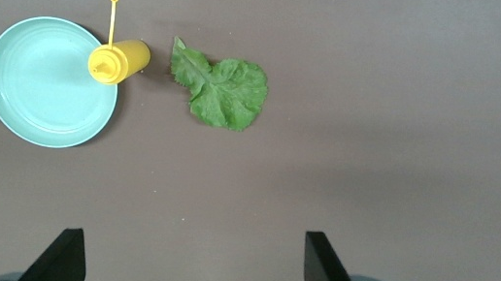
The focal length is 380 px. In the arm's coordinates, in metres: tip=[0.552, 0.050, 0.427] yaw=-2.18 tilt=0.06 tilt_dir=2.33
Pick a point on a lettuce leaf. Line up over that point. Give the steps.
Lettuce leaf: pixel (226, 94)
Going straight down, the gripper lands at: (216, 95)
Offset right in the image ~ 0.016 m
Offset up in the image ~ 0.001 m
Image right, in the arm's axes = (cos(yaw), sin(yaw)) = (cos(-2.18), sin(-2.18)) = (-0.572, -0.820)
Image up, in the arm's axes = (-sin(yaw), cos(yaw)) = (0.820, -0.572)
Move = offset right * image right + offset up * image up = 0.016 * (-0.572, -0.820) + 0.001 * (0.820, -0.572) = (-0.008, -0.014) m
Goal = tip + move = (0.552, 0.050) + (-0.008, -0.014) = (0.544, 0.036) m
Distance to move = sqrt((-0.008)**2 + (-0.014)**2) = 0.016 m
Lined up before moving (within 0.02 m)? 0.016 < 0.02, so yes
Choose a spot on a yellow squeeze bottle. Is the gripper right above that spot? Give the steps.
Yellow squeeze bottle: pixel (119, 60)
Going straight down, the gripper lands at: (216, 95)
Offset right in the image ~ -0.107 m
Offset up in the image ~ 0.063 m
Image right, in the arm's axes = (cos(yaw), sin(yaw)) = (cos(-2.18), sin(-2.18)) = (-0.572, -0.820)
Image up, in the arm's axes = (-sin(yaw), cos(yaw)) = (0.820, -0.572)
Move = offset right * image right + offset up * image up = -0.107 * (-0.572, -0.820) + 0.063 * (0.820, -0.572) = (0.113, 0.052) m
Goal = tip + move = (0.552, 0.050) + (0.113, 0.052) = (0.665, 0.102) m
Distance to move = sqrt(0.113**2 + 0.052**2) = 0.124 m
Lined up (within 0.02 m)? 0.124 >= 0.02, so no
